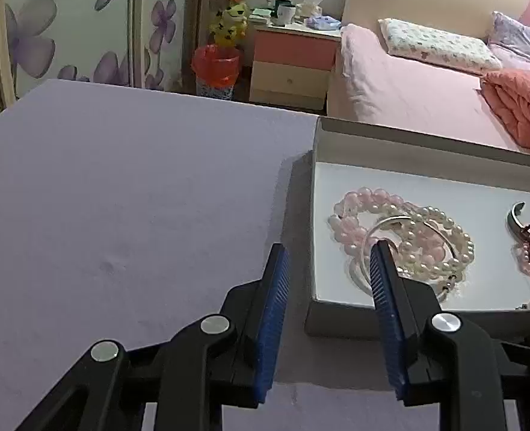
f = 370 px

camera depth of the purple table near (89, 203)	0.27 meters
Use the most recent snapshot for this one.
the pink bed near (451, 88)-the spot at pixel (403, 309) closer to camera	the spot at pixel (403, 309)
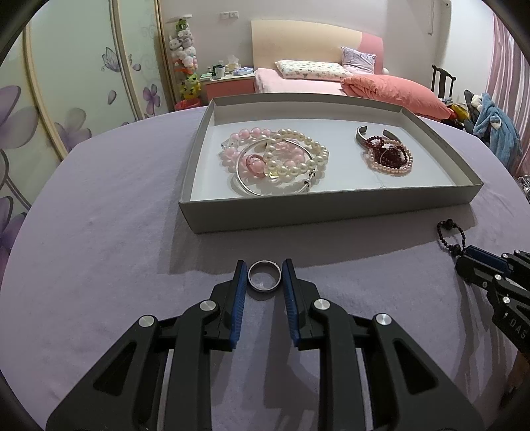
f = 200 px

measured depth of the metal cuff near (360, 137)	0.23 meters
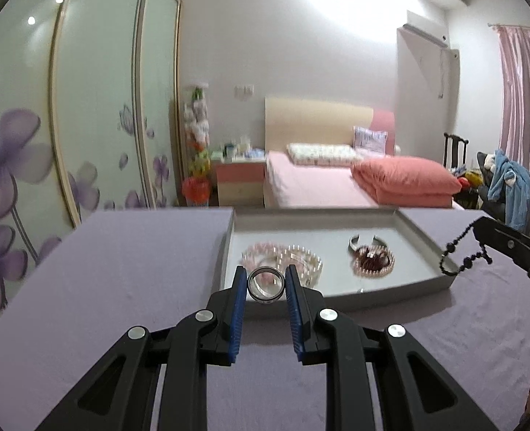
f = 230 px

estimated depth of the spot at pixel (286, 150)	2.16 meters
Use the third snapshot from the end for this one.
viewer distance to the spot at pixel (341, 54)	1.67 meters
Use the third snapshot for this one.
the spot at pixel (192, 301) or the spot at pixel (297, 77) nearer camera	the spot at pixel (192, 301)
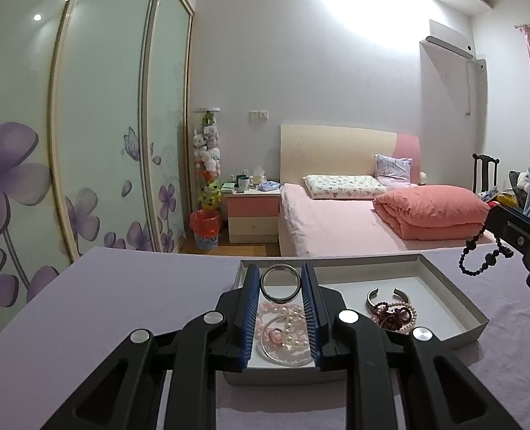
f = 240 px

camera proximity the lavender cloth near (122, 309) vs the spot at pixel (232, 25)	the lavender cloth near (122, 309)
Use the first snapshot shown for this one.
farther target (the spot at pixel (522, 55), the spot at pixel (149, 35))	the spot at pixel (522, 55)
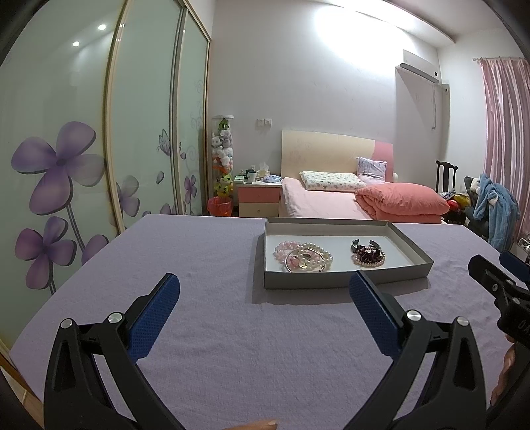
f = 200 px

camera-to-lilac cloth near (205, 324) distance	0.23 meters
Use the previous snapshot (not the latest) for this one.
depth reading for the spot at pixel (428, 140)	2.13 meters
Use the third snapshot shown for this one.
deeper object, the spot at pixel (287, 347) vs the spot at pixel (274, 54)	the spot at pixel (274, 54)
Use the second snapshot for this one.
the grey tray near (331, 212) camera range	0.14 meters
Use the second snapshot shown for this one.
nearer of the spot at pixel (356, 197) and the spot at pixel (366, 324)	the spot at pixel (366, 324)
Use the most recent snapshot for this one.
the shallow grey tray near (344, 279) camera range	0.29 meters
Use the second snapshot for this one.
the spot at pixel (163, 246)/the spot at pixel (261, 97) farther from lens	the spot at pixel (261, 97)
